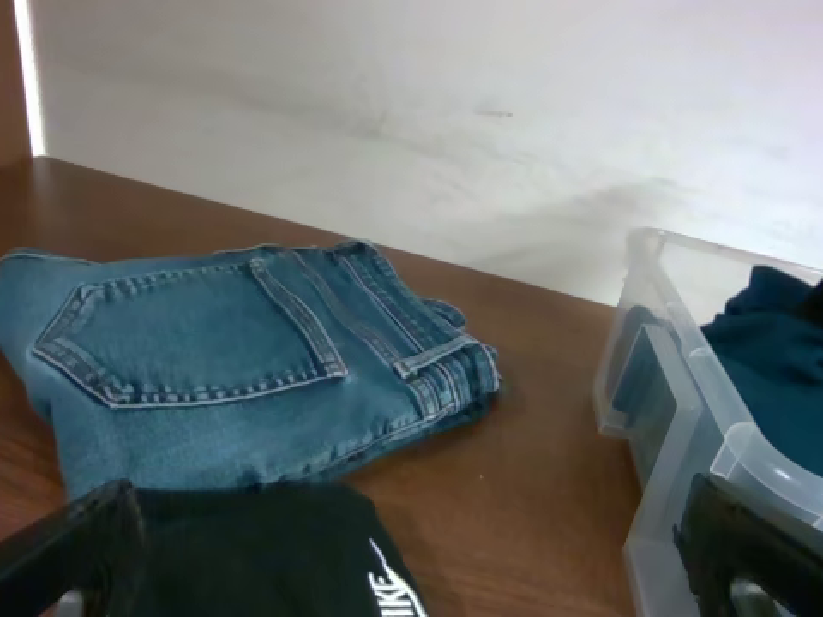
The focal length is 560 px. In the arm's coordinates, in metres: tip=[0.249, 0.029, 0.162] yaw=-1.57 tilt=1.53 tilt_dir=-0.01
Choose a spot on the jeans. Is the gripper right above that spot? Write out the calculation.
Jeans: pixel (227, 359)
Spot straight below the gripper: below the image
Offset right in the image ≈ -0.085 m
Offset up in the image ≈ 0.196 m
Image right, in the arm's axes = (cos(yaw), sin(yaw)) = (cos(-1.57), sin(-1.57)) = (0.001, -1.000)
Image up, in the arm's axes = (-sin(yaw), cos(yaw)) = (1.000, 0.001)
Move = offset right × image right + offset up × image up = -0.085 × (0.001, -1.000) + 0.196 × (1.000, 0.001) = (0.196, 0.085) m
Target = tip + move = (0.249, 0.029) + (0.196, 0.085) = (0.445, 0.114) m
Distance to move = √(0.196² + 0.085²) = 0.214 m
Lined up (within 0.02 m)? 0.214 ≥ 0.02, so no
